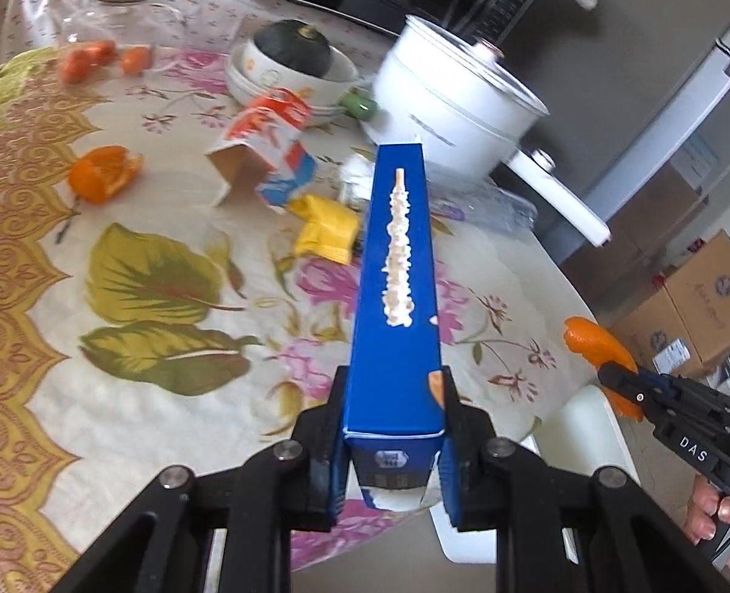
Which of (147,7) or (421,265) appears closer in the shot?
(421,265)

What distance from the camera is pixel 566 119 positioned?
608 mm

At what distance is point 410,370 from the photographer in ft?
0.316

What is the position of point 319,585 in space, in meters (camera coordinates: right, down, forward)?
(-0.070, 0.395, 0.398)

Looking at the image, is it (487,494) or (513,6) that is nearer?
(487,494)

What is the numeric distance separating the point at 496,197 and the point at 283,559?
0.480 metres

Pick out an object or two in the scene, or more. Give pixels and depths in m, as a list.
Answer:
- yellow wrapper [325, 229]: 0.261 m
- flat blue snack box [399, 291]: 0.114 m
- opened orange peel [102, 181]: 0.213 m

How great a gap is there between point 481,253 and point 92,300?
40.9 centimetres

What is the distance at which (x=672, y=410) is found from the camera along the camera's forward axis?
171 millimetres

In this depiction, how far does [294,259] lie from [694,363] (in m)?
1.208

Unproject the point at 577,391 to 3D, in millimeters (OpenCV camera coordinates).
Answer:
(240, 111, 370)

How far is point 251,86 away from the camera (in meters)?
0.357

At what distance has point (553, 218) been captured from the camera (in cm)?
65.9

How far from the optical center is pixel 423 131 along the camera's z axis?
0.419 metres

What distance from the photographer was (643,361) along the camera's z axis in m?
0.988

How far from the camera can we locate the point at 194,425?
0.191 m

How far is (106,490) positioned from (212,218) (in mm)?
218

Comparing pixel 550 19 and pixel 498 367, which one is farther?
pixel 550 19
